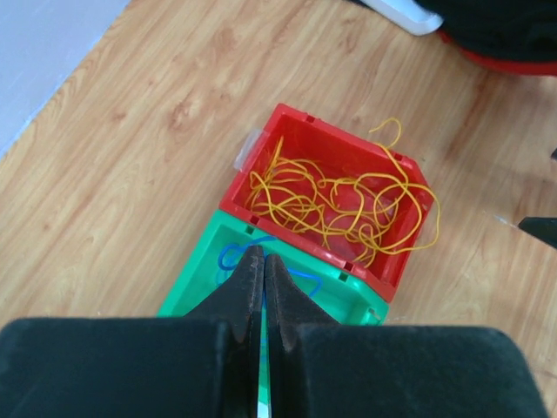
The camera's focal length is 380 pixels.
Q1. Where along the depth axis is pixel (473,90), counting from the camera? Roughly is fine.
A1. 18 inches

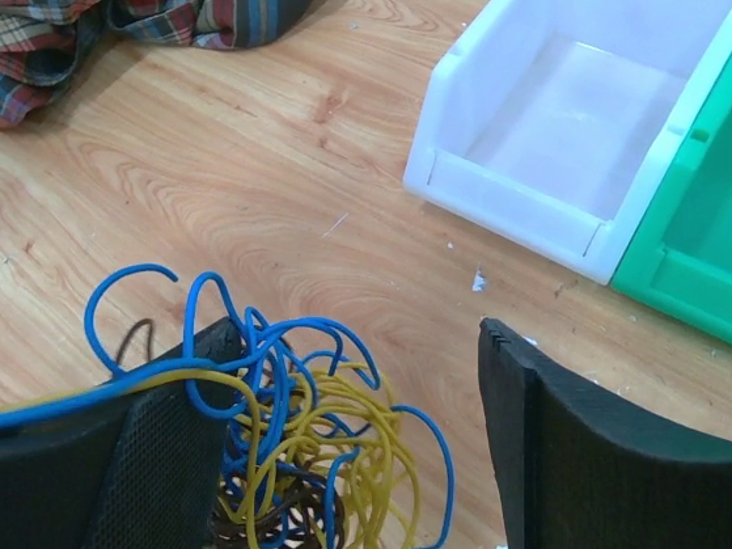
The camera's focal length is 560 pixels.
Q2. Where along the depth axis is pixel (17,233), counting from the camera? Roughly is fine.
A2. 15 inches

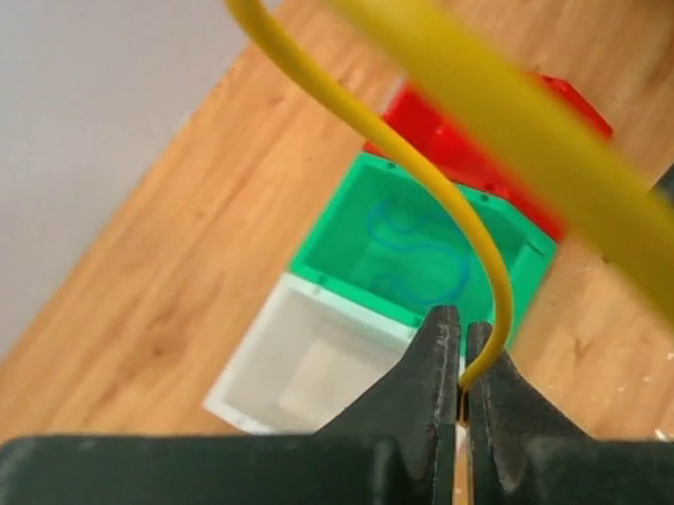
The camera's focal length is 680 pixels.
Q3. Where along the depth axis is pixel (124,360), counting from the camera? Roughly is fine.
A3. 27 inches

